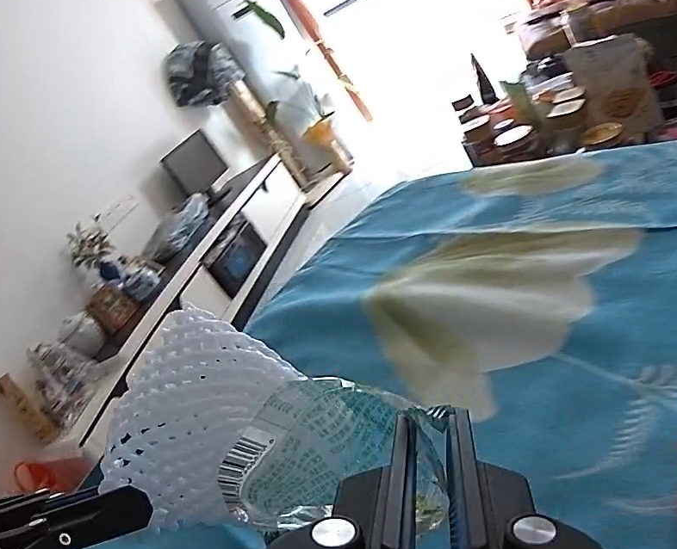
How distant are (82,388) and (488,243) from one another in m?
2.00

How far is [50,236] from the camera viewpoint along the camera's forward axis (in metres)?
2.19

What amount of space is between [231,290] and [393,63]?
92.23 inches

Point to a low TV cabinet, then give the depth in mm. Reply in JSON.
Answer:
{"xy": [216, 257], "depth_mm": 2505}

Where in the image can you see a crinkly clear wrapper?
(319, 447)

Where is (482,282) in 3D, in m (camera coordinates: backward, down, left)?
(-0.270, 0.004, -0.075)

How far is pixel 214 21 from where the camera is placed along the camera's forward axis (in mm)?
3281

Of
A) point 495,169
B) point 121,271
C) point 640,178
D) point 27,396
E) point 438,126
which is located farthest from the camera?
point 438,126

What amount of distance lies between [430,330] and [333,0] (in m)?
4.02

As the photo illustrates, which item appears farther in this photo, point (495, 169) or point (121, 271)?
point (121, 271)

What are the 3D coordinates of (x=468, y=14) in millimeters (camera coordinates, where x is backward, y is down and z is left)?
(-3483, -1929, -880)

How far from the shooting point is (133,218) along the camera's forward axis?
2646 millimetres

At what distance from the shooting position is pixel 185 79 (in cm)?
316.1

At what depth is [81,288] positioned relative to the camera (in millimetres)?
2256

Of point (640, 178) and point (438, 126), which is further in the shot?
point (438, 126)

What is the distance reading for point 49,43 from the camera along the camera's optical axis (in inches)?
94.81

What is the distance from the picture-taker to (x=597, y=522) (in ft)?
0.45

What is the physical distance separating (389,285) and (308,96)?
11.282ft

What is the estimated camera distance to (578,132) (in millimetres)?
934
